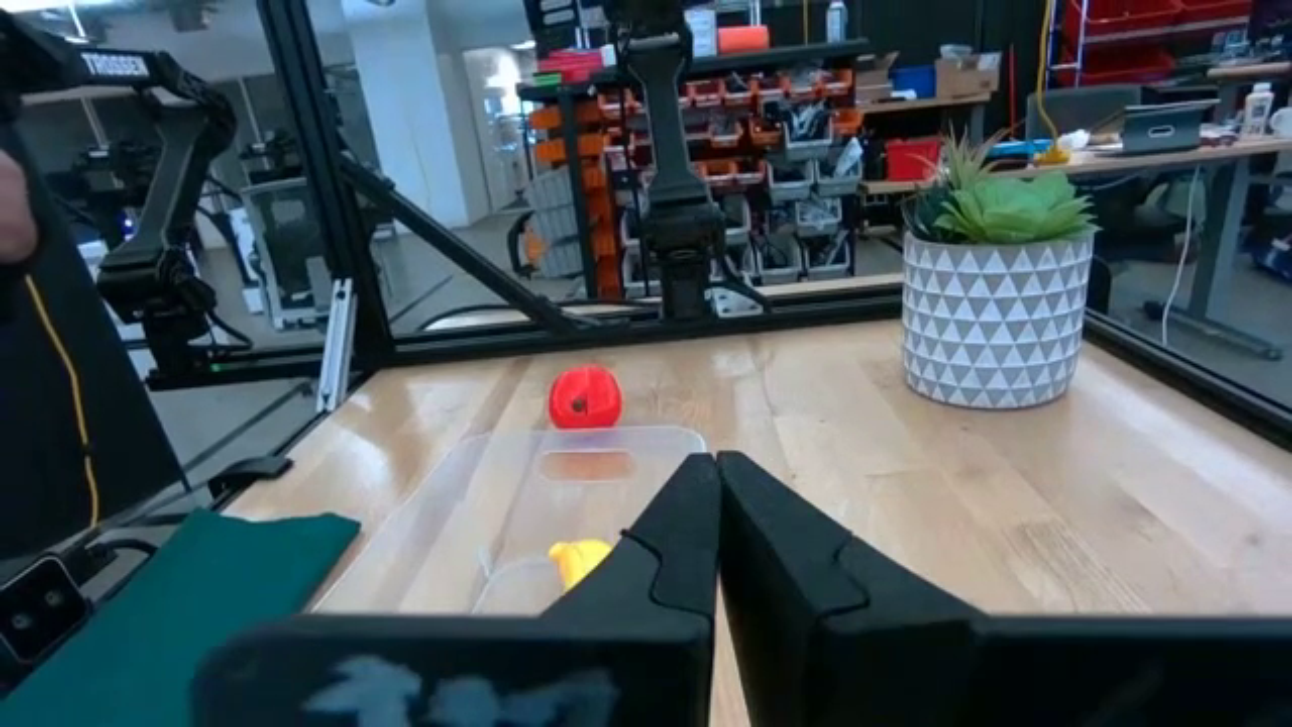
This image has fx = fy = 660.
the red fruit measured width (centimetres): 6
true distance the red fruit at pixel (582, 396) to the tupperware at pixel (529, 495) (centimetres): 9
